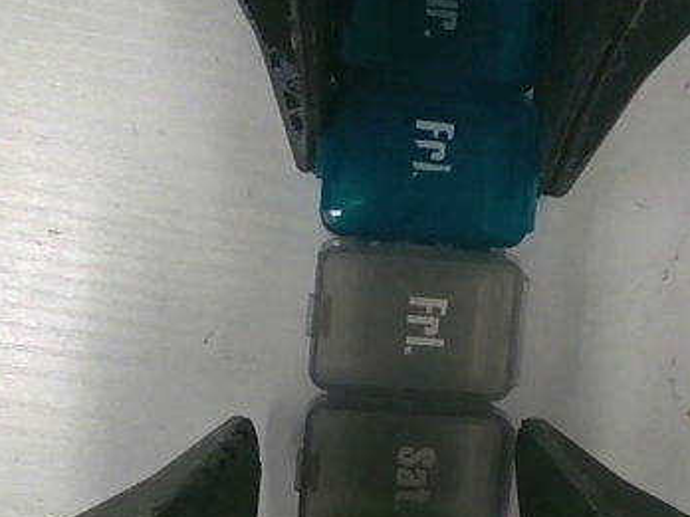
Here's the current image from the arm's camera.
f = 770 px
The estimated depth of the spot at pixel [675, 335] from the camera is 7 in.
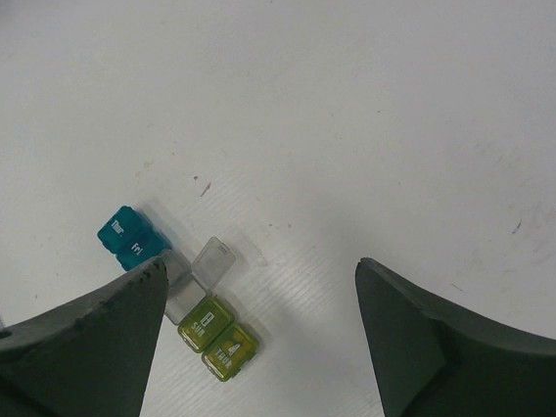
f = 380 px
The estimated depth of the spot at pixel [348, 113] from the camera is 14 in.
